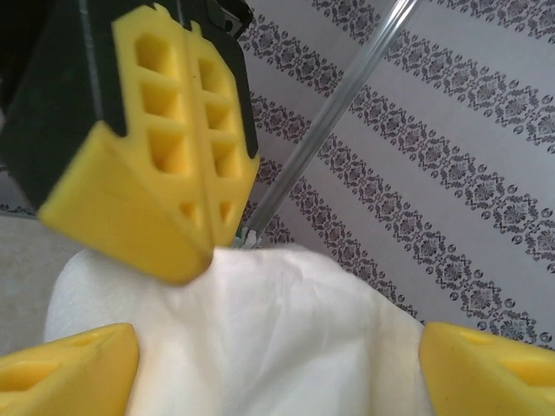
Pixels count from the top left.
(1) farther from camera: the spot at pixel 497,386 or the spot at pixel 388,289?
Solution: the spot at pixel 388,289
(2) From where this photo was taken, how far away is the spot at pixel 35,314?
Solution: 49.4 centimetres
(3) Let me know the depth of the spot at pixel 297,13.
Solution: 66.0 centimetres
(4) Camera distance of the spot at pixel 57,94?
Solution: 7.1 centimetres
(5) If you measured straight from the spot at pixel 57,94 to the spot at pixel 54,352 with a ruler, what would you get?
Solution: 5.5 centimetres
